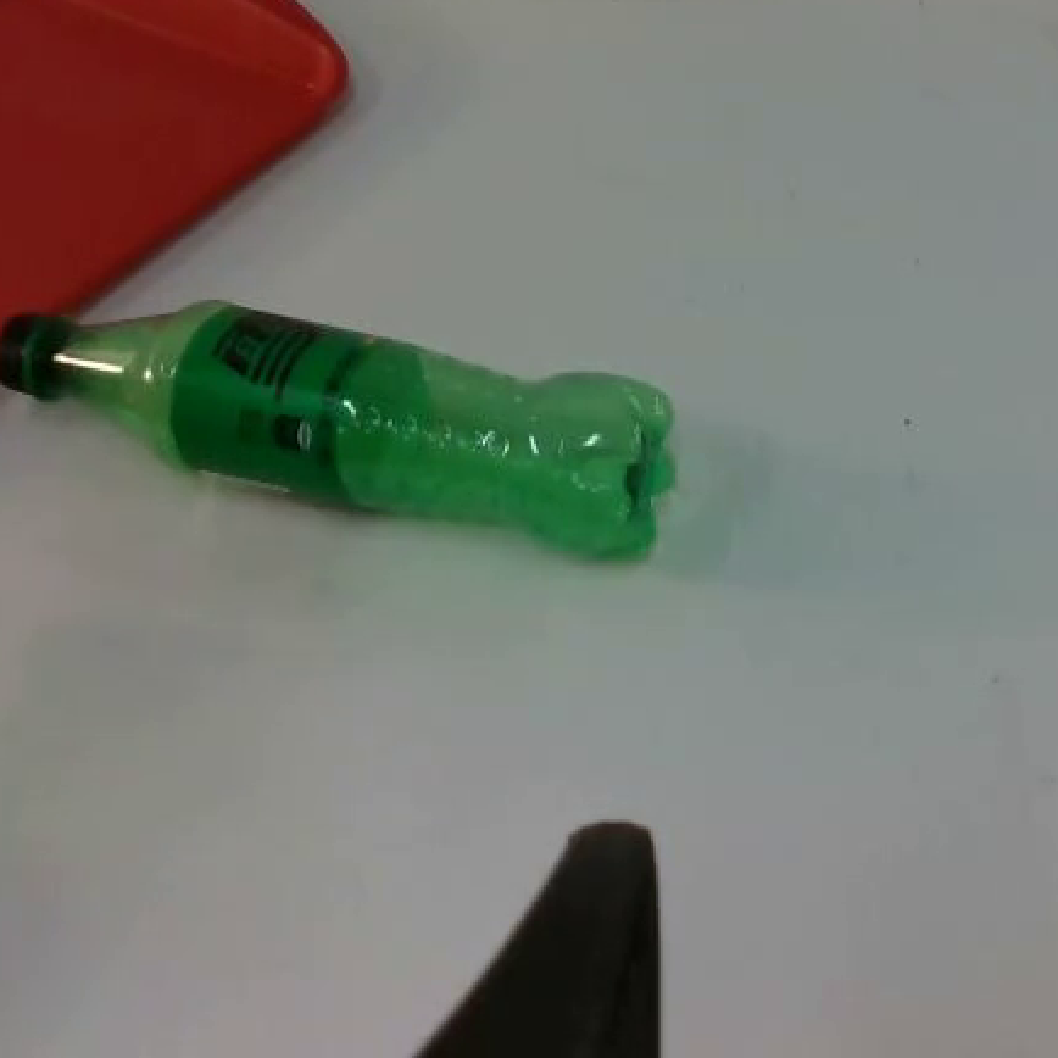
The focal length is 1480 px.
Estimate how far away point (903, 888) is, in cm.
41.2
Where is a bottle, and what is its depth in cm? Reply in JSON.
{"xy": [325, 413], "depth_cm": 46.7}
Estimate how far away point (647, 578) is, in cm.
48.6
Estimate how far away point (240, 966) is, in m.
0.406
